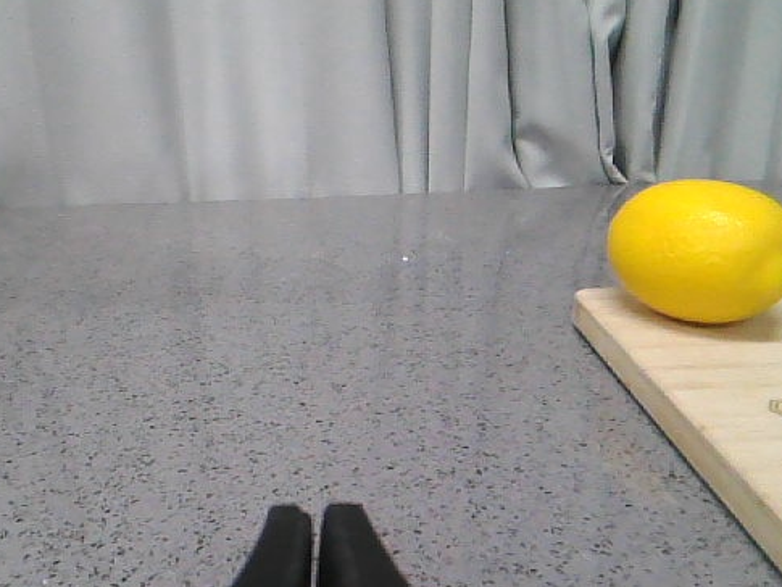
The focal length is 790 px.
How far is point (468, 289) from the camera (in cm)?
48.7
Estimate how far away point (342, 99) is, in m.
0.71
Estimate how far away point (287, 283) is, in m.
0.51
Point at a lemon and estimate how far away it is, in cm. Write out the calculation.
Location: (708, 250)
Endpoints: (705, 179), (705, 321)
Size in pixels = 321 − 179 = 142 px
Physical size ≈ 6.6 cm
Depth = focal length × physical size / size in pixels = 790 × 6.6 / 142 = 36.7 cm
